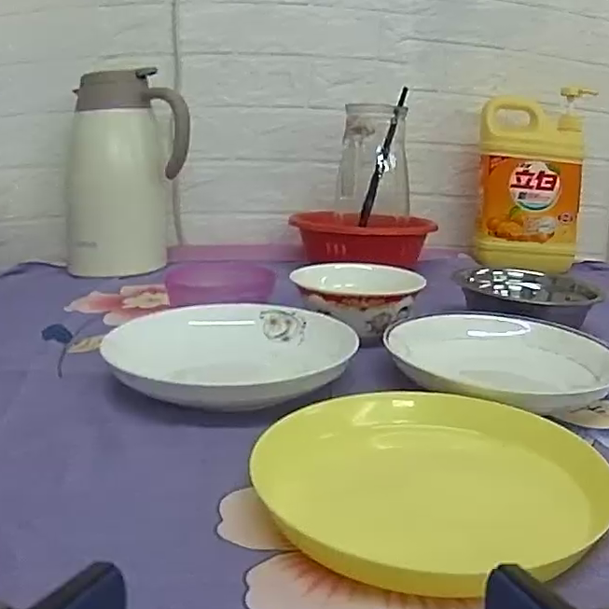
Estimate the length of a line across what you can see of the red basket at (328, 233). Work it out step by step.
Real size: about 14.6 cm
Edges: (301, 235), (423, 242)
Apparent size = sqrt((423 - 301)^2 + (242 - 235)^2) = 122 px
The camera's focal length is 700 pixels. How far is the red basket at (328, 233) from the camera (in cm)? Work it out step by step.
Distance = focal length * real size / apparent size = 700 * 14.6 / 122 = 83.8 cm
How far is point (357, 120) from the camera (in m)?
0.762
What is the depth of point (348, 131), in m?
0.766
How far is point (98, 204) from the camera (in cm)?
77.9
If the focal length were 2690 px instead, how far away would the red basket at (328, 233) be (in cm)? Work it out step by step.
Distance = focal length * real size / apparent size = 2690 * 14.6 / 122 = 321.9 cm
